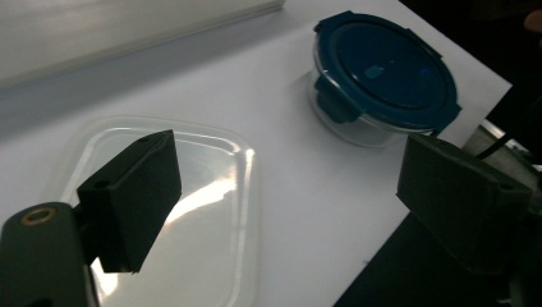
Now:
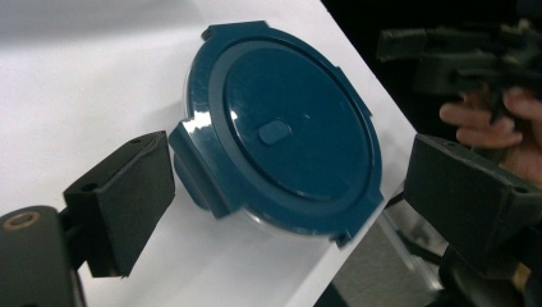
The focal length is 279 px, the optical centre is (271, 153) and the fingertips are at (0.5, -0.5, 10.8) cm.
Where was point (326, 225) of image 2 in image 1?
[425, 121]
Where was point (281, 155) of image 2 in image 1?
[382, 84]
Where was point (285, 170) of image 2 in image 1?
[387, 92]
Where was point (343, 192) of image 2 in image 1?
[430, 101]
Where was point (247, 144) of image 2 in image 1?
[360, 81]
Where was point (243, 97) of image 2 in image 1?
[350, 56]
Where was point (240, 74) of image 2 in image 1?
[345, 44]
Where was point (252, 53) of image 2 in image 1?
[348, 30]
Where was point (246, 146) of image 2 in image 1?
[359, 82]
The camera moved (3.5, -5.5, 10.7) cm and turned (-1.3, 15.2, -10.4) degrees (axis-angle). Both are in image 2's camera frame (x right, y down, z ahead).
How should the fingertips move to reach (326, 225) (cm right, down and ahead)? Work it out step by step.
Match in image 1: (425, 121)
Lens distortion: small
With the camera's turn undone = (425, 121) rotated by (1.3, -15.2, 10.4) degrees = (343, 137)
Shift in y = 137 - 225 = -88 px
Pixels from centre = 137 - 153 = -16 px
Depth = (focal length * move down - pixels from centre * move ahead) / shift = (279 * (-5.5) - (-16) * 10.7) / (-88) = (-1534.5 - (-171.2)) / (-88) = -1363.3 / (-88) = 15.5 cm
Right of the camera = (x - centre x) * depth / focal length = (326 - 271) * 15.5 / 279 = 3.1 cm
Down from the camera = (y - centre y) * depth / focal length = (225 - 153) * 15.5 / 279 = 4.0 cm
From the fingertips = (right, down, depth) - fingertips = (3.1, 4.0, 15.5) - (0.5, -0.5, 10.8) = (2.6, 4.5, 4.7) cm
Between the fingers? no
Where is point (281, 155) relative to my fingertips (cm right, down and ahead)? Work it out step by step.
Match in image 1: (382, 84)
Lens distortion: small
With the camera's turn undone = (382, 84) rotated by (1.3, -15.2, 10.4) degrees = (314, 96)
Shift in y = 96 - 155 = -59 px
Pixels from centre = 96 - 153 = -57 px
Depth = (focal length * move down - pixels from centre * move ahead) / shift = (279 * (-5.5) - (-57) * 10.7) / (-59) = (-1534.5 - (-609.9)) / (-59) = -924.6 / (-59) = 15.7 cm
Right of the camera = (x - centre x) * depth / focal length = (281 - 271) * 15.7 / 279 = 0.6 cm
Down from the camera = (y - centre y) * depth / focal length = (155 - 153) * 15.7 / 279 = 0.1 cm
From the fingertips = (right, down, depth) - fingertips = (0.6, 0.1, 15.7) - (0.5, -0.5, 10.8) = (0.1, 0.6, 4.9) cm
Between the fingers? no
